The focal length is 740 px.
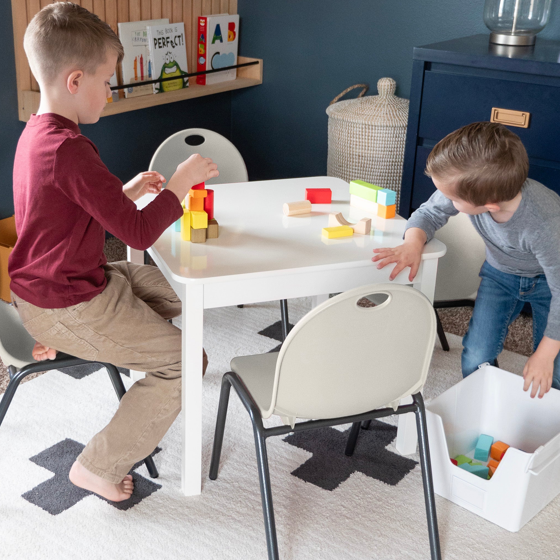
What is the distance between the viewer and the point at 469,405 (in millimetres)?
1963

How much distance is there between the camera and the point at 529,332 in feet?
9.13

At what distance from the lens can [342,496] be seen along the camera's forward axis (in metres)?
1.84

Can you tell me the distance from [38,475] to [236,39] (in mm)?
2623

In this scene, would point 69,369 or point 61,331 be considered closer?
point 61,331

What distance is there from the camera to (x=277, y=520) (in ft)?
5.71

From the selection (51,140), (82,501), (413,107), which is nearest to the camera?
(51,140)

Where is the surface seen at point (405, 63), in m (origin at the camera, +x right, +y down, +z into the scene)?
(0.57, -0.98, 3.39)

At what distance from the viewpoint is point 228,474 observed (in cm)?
189

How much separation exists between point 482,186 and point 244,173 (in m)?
1.14

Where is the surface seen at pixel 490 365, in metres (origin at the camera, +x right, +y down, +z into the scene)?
(0.56, 0.23, 1.97)

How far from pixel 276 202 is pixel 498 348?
28.9 inches

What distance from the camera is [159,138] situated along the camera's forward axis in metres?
3.66

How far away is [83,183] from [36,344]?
1.55 ft

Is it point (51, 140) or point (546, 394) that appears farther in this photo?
point (546, 394)

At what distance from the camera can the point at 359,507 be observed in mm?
1802

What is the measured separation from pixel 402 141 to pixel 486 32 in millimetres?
560

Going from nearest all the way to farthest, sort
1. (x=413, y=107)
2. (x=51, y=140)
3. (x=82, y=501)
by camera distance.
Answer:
(x=51, y=140), (x=82, y=501), (x=413, y=107)

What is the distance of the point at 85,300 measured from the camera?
162 cm

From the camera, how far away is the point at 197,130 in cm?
253

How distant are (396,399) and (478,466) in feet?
1.58

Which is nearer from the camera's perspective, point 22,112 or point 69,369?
point 69,369

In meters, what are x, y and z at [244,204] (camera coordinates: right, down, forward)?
(-0.10, -0.21, 2.03)
